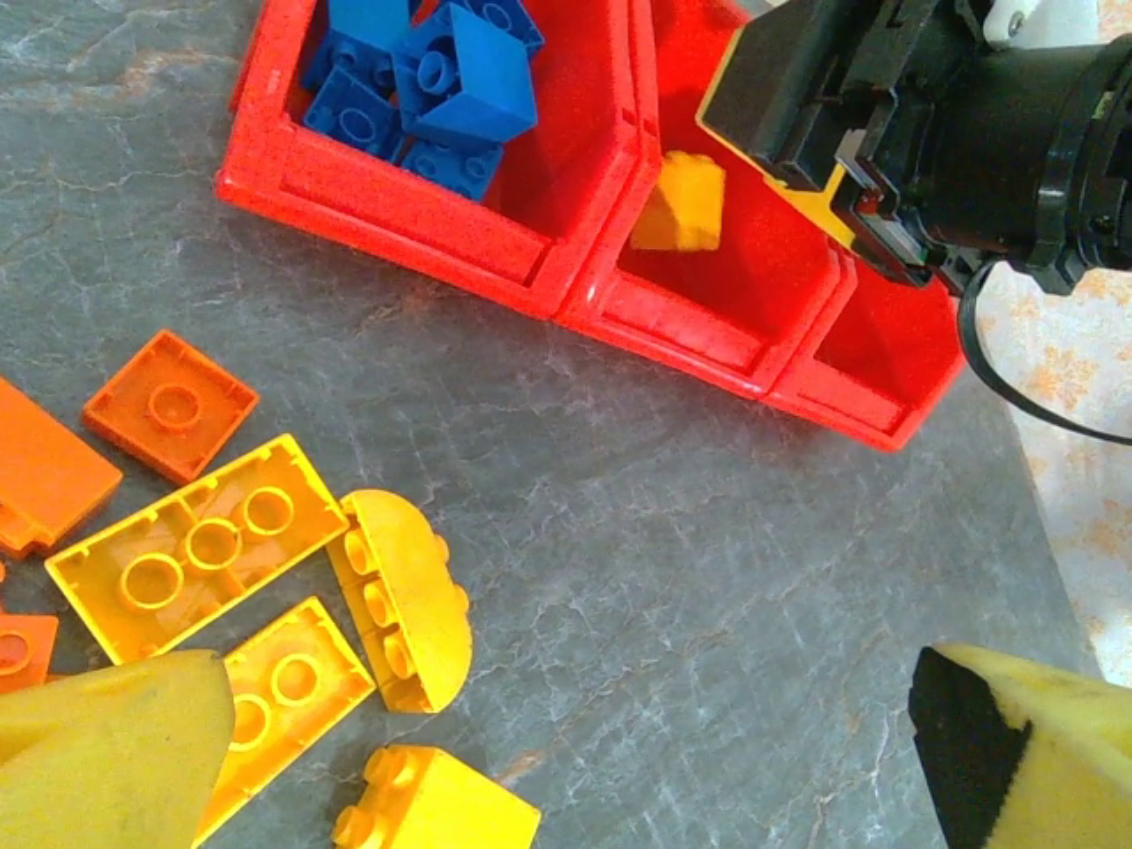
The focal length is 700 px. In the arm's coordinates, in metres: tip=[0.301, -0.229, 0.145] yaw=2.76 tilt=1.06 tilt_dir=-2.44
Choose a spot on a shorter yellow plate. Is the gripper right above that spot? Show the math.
Shorter yellow plate: pixel (285, 680)
Spot straight below the gripper: (278, 712)
Error right in the picture: about 0.001 m
Error up in the picture: about 0.008 m
Picture right, in the arm's axes = (cos(yaw), sin(yaw)) = (cos(2.76), sin(2.76)) = (-0.928, 0.372)
Picture up, in the arm's axes = (-sin(yaw), cos(yaw)) = (-0.372, -0.928)
Move = error right * picture right + error up * picture up = 0.001 * (-0.928, 0.372) + 0.008 * (-0.372, -0.928) = (-0.004, -0.007) m
New position = tip + move = (0.301, -0.229) + (-0.004, -0.007) = (0.297, -0.236) m
Length of the move = sqrt((-0.004)^2 + (-0.007)^2) = 0.008 m
Lined up (within 0.02 m)? 0.008 < 0.02, so yes
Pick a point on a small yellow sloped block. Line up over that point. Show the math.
Small yellow sloped block: pixel (434, 805)
Spot straight below the gripper: (278, 712)
Error right in the picture: about 0.036 m
Error up in the picture: about -0.022 m
Picture right, in the arm's axes = (cos(yaw), sin(yaw)) = (cos(2.76), sin(2.76)) = (-0.928, 0.372)
Picture up, in the arm's axes = (-sin(yaw), cos(yaw)) = (-0.372, -0.928)
Move = error right * picture right + error up * picture up = 0.036 * (-0.928, 0.372) + (-0.022) * (-0.372, -0.928) = (-0.025, 0.034) m
New position = tip + move = (0.301, -0.229) + (-0.025, 0.034) = (0.276, -0.195) m
Length of the move = sqrt((-0.025)^2 + 0.034^2) = 0.042 m
Lined up before moving (within 0.02 m)? 0.042 >= 0.02, so no
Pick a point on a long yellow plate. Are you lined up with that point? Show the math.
Long yellow plate: pixel (197, 550)
Spot straight below the gripper: (278, 712)
Error right in the picture: about -0.029 m
Error up in the picture: about 0.037 m
Picture right, in the arm's axes = (cos(yaw), sin(yaw)) = (cos(2.76), sin(2.76)) = (-0.928, 0.372)
Picture up, in the arm's axes = (-sin(yaw), cos(yaw)) = (-0.372, -0.928)
Move = error right * picture right + error up * picture up = -0.029 * (-0.928, 0.372) + 0.037 * (-0.372, -0.928) = (0.013, -0.045) m
New position = tip + move = (0.301, -0.229) + (0.013, -0.045) = (0.314, -0.274) m
Length of the move = sqrt(0.013^2 + (-0.045)^2) = 0.047 m
Lined up (within 0.02 m)? 0.047 >= 0.02, so no
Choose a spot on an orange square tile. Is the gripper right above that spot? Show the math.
Orange square tile: pixel (170, 404)
Spot straight below the gripper: (278, 712)
Error right in the picture: about -0.042 m
Error up in the picture: about 0.078 m
Picture right, in the arm's axes = (cos(yaw), sin(yaw)) = (cos(2.76), sin(2.76)) = (-0.928, 0.372)
Picture up, in the arm's axes = (-sin(yaw), cos(yaw)) = (-0.372, -0.928)
Move = error right * picture right + error up * picture up = -0.042 * (-0.928, 0.372) + 0.078 * (-0.372, -0.928) = (0.010, -0.088) m
New position = tip + move = (0.301, -0.229) + (0.010, -0.088) = (0.311, -0.317) m
Length of the move = sqrt(0.010^2 + (-0.088)^2) = 0.089 m
Lined up (within 0.02 m)? 0.089 >= 0.02, so no
